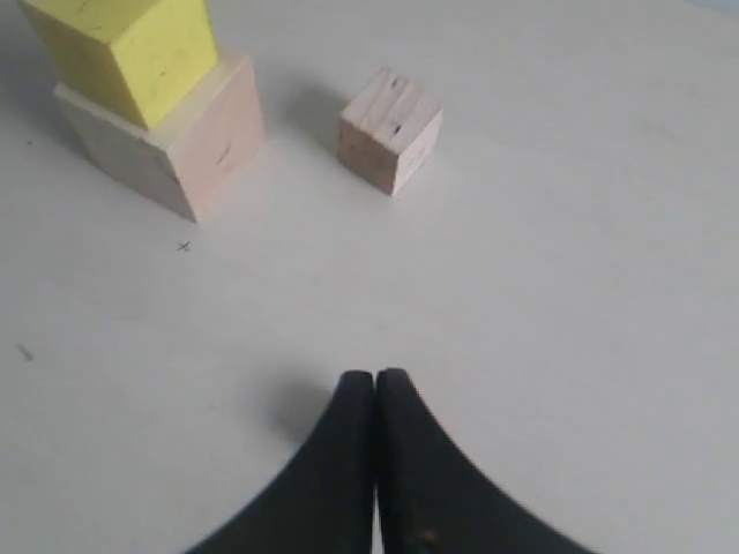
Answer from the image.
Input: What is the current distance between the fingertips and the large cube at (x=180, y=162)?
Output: It measures 9.5in.
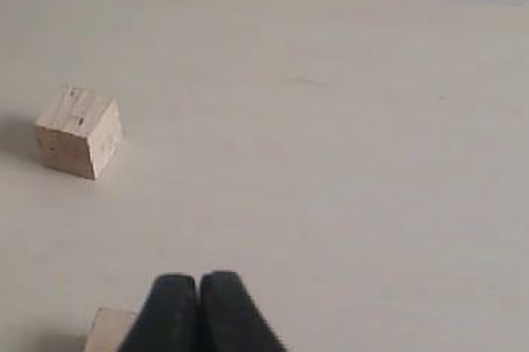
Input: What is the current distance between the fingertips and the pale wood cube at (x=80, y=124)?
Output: It measures 17.5in.
